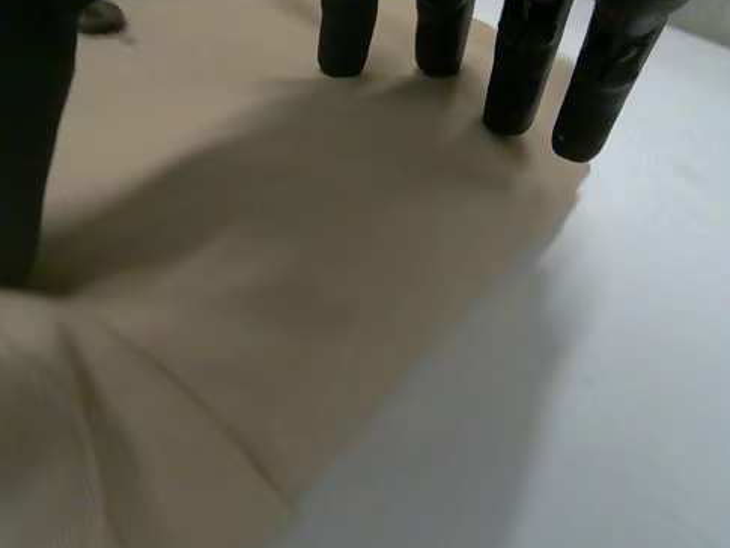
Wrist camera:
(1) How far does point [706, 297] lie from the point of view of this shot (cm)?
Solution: 31 centimetres
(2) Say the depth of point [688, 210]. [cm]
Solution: 36 centimetres
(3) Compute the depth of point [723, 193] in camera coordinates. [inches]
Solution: 15 inches
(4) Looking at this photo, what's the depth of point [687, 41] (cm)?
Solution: 54 centimetres
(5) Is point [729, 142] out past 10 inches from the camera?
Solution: Yes
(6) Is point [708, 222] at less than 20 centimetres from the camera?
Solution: No
